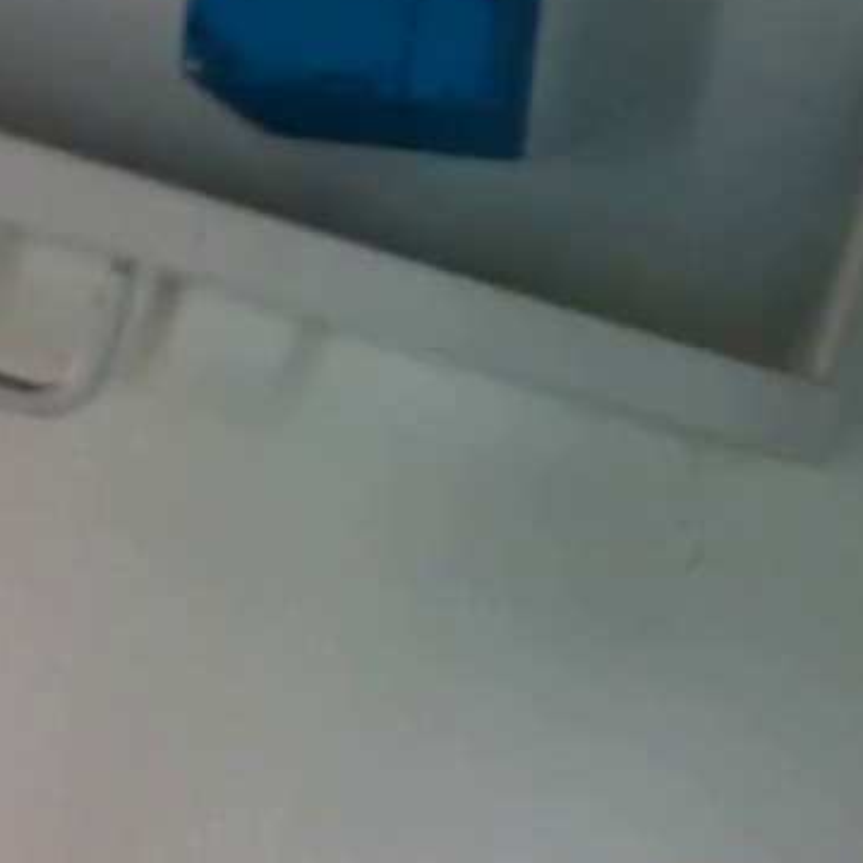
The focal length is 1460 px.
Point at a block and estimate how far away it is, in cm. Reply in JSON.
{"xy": [360, 53], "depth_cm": 24.1}
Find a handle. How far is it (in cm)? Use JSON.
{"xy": [49, 399], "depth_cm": 29.7}
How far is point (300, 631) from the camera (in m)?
0.297
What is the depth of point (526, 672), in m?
0.297
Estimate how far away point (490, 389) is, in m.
0.296
